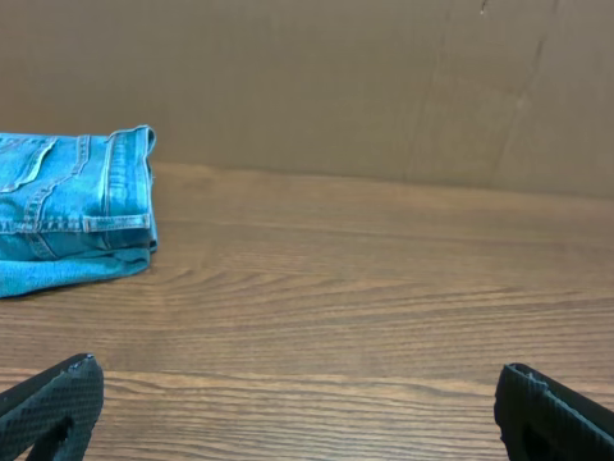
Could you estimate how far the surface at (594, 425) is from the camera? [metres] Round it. Maybe 0.07 m.
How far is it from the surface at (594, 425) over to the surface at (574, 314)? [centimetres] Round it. I get 41 cm.
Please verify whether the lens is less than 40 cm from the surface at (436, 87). Nope.
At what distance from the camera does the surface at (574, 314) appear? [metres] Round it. I'd say 0.40 m.
